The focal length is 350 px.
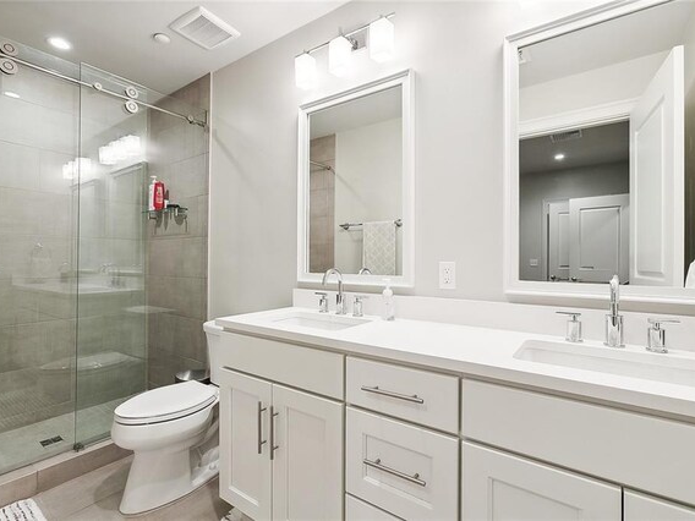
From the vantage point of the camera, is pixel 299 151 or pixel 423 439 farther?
pixel 299 151

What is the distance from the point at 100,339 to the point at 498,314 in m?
2.33

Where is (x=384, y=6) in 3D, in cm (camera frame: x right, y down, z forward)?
(17, -120, 167)

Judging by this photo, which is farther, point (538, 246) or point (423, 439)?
point (538, 246)

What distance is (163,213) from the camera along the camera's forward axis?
2.51 metres

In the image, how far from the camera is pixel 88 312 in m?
2.15

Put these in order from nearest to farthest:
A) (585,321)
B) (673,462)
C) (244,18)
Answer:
(673,462), (585,321), (244,18)

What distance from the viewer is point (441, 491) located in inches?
37.4

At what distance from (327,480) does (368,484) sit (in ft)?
0.54

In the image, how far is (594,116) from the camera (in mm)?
1241

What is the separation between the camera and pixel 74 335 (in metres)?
2.10

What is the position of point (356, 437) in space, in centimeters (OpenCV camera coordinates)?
(3, 55, 110)

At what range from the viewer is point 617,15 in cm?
120

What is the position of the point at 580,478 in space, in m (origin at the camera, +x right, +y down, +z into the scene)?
(0.51, 0.48, 0.78)

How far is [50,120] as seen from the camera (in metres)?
2.05

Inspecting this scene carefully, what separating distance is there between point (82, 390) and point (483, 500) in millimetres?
2282

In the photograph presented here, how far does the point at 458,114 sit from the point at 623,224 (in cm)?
73

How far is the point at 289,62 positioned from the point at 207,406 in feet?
6.33

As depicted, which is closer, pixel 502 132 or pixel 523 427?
pixel 523 427

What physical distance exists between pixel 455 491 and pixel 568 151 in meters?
1.17

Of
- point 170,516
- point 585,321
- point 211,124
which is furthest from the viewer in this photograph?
point 211,124

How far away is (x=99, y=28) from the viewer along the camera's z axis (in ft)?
6.33

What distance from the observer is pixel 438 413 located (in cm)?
96
